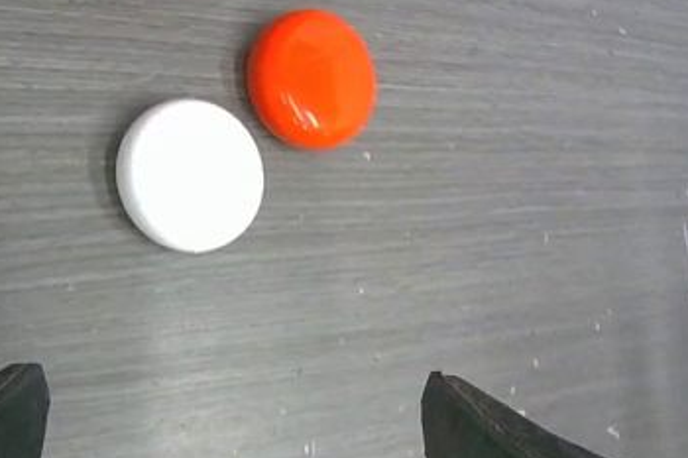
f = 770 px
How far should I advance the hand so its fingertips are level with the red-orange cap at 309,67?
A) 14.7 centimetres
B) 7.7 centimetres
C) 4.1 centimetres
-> A) 14.7 centimetres
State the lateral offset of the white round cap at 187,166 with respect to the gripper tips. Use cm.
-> left 1.5 centimetres
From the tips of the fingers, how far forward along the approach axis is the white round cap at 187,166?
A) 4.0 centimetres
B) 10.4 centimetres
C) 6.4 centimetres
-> B) 10.4 centimetres
